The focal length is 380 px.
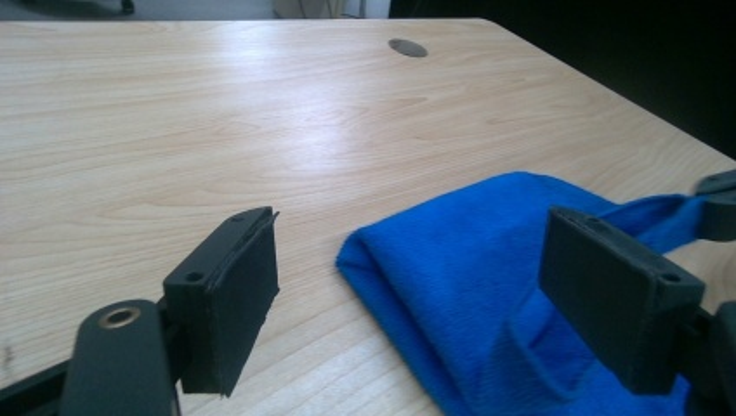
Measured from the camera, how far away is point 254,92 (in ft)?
1.005

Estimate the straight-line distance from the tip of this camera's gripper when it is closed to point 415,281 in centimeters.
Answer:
7.2

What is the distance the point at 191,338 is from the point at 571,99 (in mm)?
502

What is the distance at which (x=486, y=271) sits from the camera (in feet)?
0.644

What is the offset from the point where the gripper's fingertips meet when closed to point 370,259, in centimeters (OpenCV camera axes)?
(-0.9, 1.9, 8.4)

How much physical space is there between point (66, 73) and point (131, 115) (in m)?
0.068

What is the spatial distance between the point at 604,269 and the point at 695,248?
0.979ft

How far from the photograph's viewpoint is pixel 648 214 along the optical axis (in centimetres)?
16.9

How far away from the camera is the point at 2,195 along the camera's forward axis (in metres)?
0.189

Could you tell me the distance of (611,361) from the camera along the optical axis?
0.074 m

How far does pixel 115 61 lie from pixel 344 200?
0.724 feet

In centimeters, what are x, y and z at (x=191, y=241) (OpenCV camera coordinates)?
(-9.2, 1.7, 19.5)

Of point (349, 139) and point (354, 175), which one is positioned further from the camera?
point (349, 139)

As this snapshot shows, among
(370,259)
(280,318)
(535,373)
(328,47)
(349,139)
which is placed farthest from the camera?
(328,47)

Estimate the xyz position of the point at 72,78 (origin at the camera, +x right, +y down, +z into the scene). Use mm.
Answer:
(-212, -93, 267)

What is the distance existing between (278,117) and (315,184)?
0.259 feet

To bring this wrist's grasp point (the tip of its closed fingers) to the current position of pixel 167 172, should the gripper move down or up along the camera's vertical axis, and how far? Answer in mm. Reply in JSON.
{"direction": "up", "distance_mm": 29}

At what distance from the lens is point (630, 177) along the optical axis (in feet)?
1.151

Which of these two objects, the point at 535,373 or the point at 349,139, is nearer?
the point at 535,373

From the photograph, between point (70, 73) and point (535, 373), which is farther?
point (70, 73)

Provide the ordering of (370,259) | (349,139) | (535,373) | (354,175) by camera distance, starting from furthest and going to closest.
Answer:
1. (349,139)
2. (354,175)
3. (370,259)
4. (535,373)

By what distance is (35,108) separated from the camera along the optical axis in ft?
0.778

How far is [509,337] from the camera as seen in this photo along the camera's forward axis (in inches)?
6.68

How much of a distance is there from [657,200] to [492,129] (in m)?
0.200

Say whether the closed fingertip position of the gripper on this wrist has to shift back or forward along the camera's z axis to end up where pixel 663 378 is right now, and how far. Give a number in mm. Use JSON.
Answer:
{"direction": "back", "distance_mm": 47}

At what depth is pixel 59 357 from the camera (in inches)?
5.69

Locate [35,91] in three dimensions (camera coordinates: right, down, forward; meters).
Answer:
(-0.221, -0.078, 0.248)
